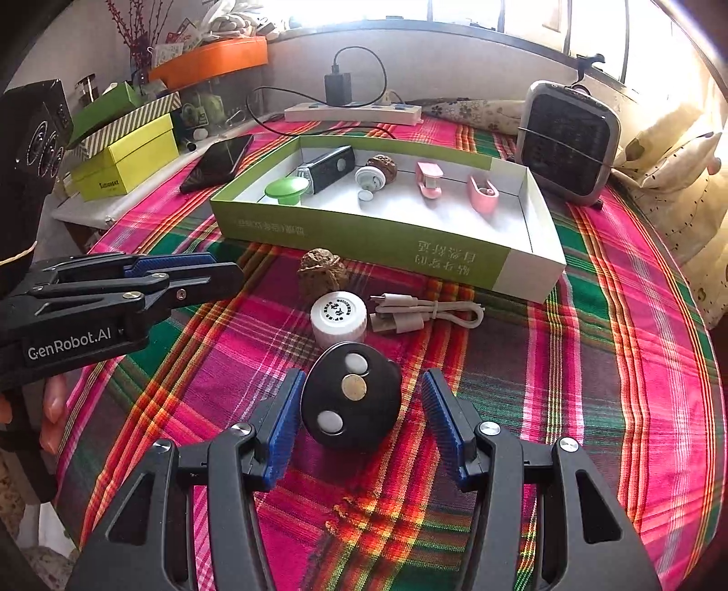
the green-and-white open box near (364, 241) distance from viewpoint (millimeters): 162
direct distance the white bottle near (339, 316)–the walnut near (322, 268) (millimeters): 25
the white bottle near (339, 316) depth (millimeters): 130
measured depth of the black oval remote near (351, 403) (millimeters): 101
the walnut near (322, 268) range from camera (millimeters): 135
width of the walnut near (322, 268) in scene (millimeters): 24
